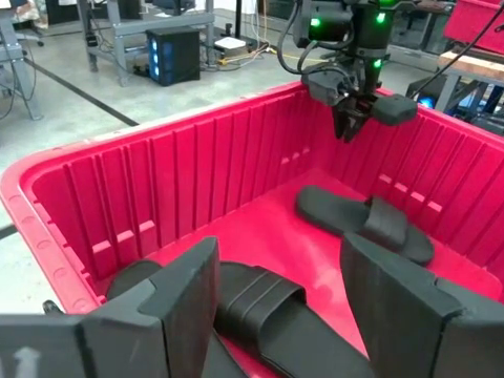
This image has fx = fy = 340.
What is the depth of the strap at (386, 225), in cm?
55.0
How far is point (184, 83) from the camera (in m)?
3.562
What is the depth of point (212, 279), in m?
0.092
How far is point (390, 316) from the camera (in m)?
0.076
